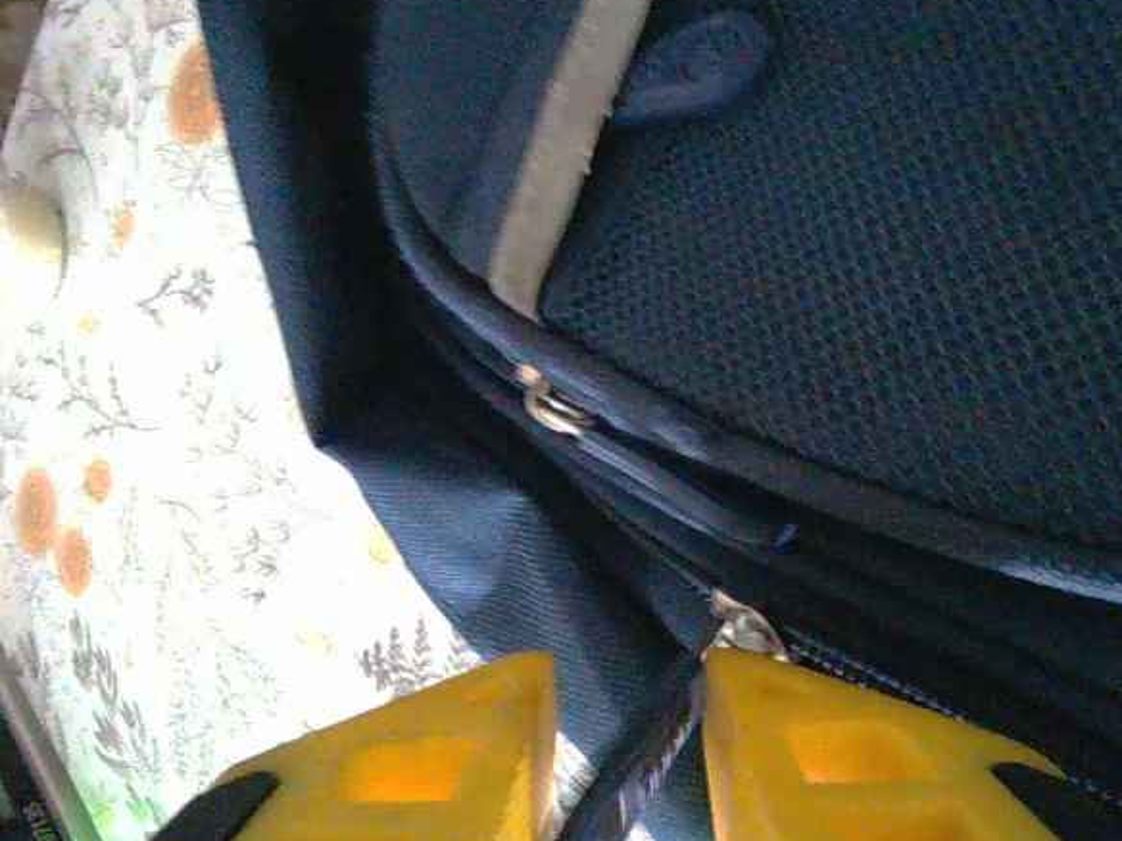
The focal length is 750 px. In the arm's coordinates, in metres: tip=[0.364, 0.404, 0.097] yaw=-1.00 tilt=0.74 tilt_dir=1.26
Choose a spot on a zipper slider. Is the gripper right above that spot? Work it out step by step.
Zipper slider: at (744, 630)
Spot straight below the gripper: (702, 650)
Offset right in the image ~ 0.009 m
Offset up in the image ~ 0.005 m
Image right, in the arm's axes = (cos(yaw), sin(yaw)) = (cos(-1.00), sin(-1.00)) = (0.540, -0.841)
Image up, in the arm's axes = (-sin(yaw), cos(yaw)) = (0.841, 0.540)
Move = offset right * image right + offset up * image up = 0.009 * (0.540, -0.841) + 0.005 * (0.841, 0.540) = (0.009, -0.005) m
Target = tip + move = (0.364, 0.404) + (0.009, -0.005) = (0.373, 0.399) m
Distance to move = sqrt(0.009**2 + (-0.005)**2) = 0.010 m
Lined up (within 0.02 m)? 0.010 < 0.02, so yes
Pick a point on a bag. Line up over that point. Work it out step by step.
Bag: at (838, 335)
Spot straight below the gripper: (702, 650)
Offset right in the image ~ 0.027 m
Offset up in the image ~ 0.042 m
Image right, in the arm's axes = (cos(yaw), sin(yaw)) = (cos(-1.00), sin(-1.00)) = (0.540, -0.841)
Image up, in the arm's axes = (-sin(yaw), cos(yaw)) = (0.841, 0.540)
Move = offset right * image right + offset up * image up = 0.027 * (0.540, -0.841) + 0.042 * (0.841, 0.540) = (0.050, 0.000) m
Target = tip + move = (0.364, 0.404) + (0.050, 0.000) = (0.414, 0.404) m
Distance to move = sqrt(0.050**2 + 0.000**2) = 0.050 m
Already lined up (within 0.02 m)? 0.050 >= 0.02, so no
